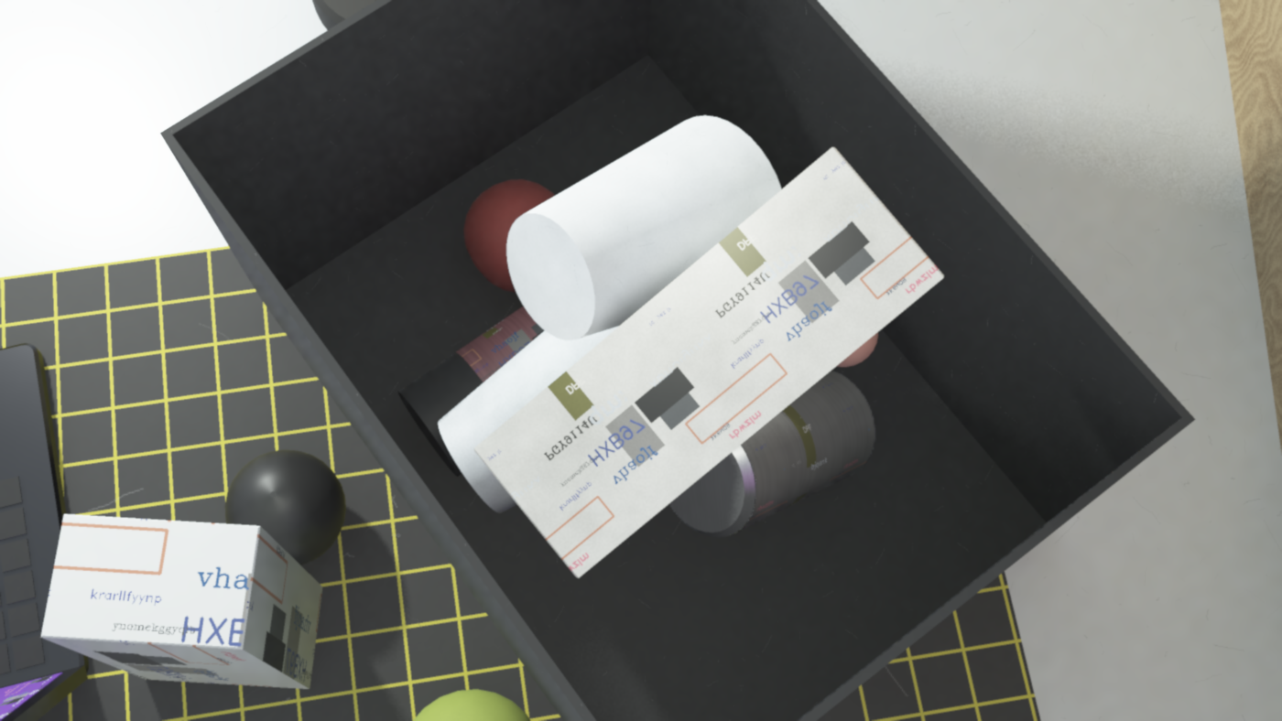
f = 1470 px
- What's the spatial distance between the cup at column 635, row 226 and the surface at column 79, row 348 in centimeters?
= 42.0
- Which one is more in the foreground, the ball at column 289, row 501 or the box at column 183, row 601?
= box
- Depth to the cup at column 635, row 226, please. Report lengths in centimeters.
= 65.4
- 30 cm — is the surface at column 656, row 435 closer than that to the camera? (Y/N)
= N
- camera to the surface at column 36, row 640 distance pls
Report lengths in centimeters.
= 82.5
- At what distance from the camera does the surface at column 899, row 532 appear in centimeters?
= 86.6
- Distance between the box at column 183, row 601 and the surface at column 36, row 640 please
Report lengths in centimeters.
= 19.4
